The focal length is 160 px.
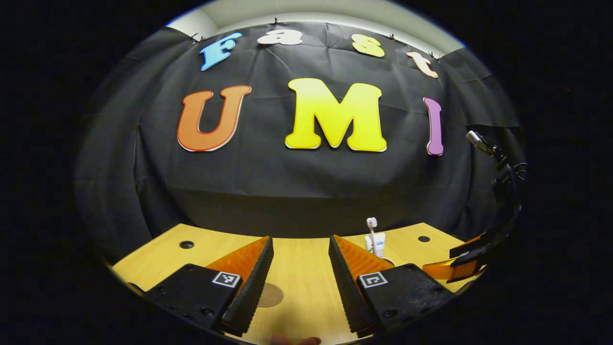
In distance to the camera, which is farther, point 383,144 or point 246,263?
point 383,144

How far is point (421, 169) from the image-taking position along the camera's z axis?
0.500 metres

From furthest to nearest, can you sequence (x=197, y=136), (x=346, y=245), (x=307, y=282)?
(x=197, y=136) → (x=307, y=282) → (x=346, y=245)

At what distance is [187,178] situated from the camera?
17.20 inches

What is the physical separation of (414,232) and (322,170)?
51.7 centimetres

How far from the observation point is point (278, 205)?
0.483 meters

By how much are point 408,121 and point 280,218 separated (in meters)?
0.648

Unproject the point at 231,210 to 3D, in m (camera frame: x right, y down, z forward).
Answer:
(-0.262, 0.145, 0.472)

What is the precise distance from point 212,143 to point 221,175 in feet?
0.436

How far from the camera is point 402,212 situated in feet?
1.721

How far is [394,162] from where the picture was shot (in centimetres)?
48.7

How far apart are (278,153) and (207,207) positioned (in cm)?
35.2

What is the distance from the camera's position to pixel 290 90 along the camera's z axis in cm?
46.1

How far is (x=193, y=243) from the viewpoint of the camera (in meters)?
0.367

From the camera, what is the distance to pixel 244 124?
1.498 feet

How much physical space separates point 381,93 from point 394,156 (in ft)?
0.953

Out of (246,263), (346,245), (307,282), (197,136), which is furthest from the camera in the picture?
(197,136)

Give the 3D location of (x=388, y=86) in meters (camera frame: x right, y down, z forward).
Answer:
(0.347, -0.419, 0.468)

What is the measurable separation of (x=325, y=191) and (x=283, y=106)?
1.169 feet

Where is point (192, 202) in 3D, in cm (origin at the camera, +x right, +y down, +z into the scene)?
(-43.3, 12.3, 45.0)

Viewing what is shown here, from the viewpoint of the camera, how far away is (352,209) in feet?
1.652

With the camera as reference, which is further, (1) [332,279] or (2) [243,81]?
(2) [243,81]

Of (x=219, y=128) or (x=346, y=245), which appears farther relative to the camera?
(x=219, y=128)
